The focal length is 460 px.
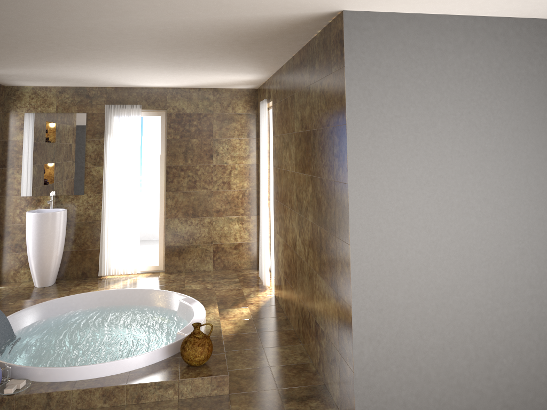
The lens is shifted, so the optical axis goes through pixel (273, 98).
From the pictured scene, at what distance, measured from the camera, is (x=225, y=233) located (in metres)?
6.33

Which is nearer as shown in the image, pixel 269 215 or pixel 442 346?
pixel 442 346

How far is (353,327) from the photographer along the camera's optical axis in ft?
8.81

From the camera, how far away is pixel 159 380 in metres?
3.05

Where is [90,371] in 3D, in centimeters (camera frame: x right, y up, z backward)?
(-123, -183, -310)

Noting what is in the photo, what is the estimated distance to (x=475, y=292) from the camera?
9.30 ft

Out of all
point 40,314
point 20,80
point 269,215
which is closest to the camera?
point 40,314

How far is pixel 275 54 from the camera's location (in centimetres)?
424

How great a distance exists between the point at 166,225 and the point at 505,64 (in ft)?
15.6

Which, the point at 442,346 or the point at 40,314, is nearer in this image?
the point at 442,346

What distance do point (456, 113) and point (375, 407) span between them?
1.80 metres

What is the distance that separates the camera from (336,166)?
118 inches

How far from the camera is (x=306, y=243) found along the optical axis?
3.75m

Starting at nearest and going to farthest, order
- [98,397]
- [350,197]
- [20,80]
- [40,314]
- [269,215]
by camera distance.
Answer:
[350,197]
[98,397]
[40,314]
[20,80]
[269,215]

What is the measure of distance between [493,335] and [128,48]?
3.36 metres

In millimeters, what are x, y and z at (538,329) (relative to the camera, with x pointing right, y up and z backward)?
(1656, -1439, -2883)

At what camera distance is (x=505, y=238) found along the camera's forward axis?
2.91 metres

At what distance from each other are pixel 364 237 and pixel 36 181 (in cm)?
486

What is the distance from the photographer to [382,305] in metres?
2.73

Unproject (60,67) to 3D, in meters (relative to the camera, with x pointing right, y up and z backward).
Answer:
(-2.20, 0.32, -4.76)

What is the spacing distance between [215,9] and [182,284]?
4047mm

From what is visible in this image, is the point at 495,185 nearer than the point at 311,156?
Yes

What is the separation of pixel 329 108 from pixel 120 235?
4.18 meters
